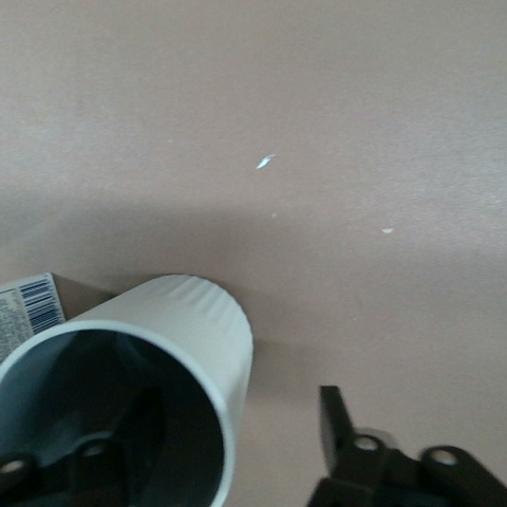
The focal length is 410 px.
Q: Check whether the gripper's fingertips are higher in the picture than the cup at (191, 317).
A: No
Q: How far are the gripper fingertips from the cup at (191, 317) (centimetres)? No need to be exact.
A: Approx. 4 centimetres
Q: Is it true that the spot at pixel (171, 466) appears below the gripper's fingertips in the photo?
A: Yes
